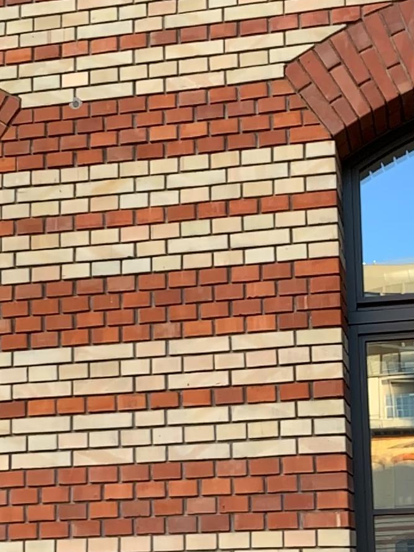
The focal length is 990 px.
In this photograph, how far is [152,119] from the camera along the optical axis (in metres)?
4.31

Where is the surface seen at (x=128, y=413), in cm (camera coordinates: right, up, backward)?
(-31, -55, -396)

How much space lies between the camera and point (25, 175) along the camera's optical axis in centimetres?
439

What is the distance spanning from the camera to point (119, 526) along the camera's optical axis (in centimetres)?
384

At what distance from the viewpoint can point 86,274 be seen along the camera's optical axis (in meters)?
4.18

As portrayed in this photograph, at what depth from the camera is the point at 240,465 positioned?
379cm

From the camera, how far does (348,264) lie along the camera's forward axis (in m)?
4.06

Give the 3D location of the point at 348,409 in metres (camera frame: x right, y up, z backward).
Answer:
(0.54, -0.51, -3.77)

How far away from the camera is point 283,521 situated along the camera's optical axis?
12.1ft

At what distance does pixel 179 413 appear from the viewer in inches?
154

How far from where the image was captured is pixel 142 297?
13.4ft

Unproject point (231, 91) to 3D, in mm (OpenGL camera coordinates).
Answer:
(106, 764, -4260)
